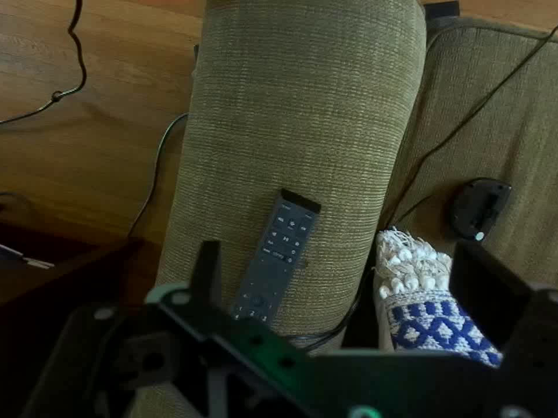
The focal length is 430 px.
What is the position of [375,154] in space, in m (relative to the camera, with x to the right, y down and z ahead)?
(0.104, -0.060, 0.472)

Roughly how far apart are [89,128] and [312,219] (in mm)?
942

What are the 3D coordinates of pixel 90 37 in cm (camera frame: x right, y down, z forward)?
(-51.3, -46.7, 113.1)

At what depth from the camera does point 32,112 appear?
1154mm

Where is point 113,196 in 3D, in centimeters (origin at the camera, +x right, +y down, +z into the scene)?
(-46.6, -3.5, 117.1)

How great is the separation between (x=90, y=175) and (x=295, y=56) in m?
0.920

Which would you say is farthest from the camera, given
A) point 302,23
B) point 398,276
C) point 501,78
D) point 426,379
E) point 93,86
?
point 93,86

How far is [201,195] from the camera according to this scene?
0.463 meters

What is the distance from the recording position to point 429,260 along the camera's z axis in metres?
0.587

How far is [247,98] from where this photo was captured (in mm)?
439

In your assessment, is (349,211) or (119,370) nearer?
(119,370)

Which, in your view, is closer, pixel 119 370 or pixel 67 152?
pixel 119 370

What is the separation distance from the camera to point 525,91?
0.668m

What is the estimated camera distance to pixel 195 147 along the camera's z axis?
471 millimetres

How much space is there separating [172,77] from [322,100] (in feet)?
2.667

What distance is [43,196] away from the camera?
1.176 metres

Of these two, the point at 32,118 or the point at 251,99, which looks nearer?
the point at 251,99

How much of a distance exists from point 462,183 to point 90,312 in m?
0.674

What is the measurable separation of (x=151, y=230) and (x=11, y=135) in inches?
18.90

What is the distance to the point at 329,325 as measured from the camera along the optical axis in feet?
1.613

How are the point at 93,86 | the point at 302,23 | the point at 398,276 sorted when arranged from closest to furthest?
the point at 302,23, the point at 398,276, the point at 93,86

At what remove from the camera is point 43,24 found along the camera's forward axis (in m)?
1.131

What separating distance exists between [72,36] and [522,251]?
116.5 cm
